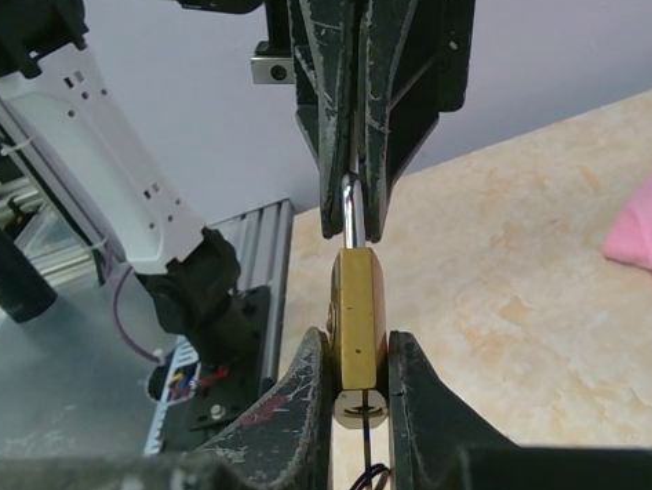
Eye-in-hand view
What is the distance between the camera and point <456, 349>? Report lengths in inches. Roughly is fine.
Roughly 21 in from the viewpoint.
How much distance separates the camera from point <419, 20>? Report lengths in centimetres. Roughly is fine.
That's 18 cm.
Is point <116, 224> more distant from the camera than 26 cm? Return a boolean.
True
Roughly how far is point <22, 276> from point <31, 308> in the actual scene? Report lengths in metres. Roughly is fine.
Just about 0.05 m.
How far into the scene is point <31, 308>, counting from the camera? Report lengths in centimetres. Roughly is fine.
Maybe 91 cm.
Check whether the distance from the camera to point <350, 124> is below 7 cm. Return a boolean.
False
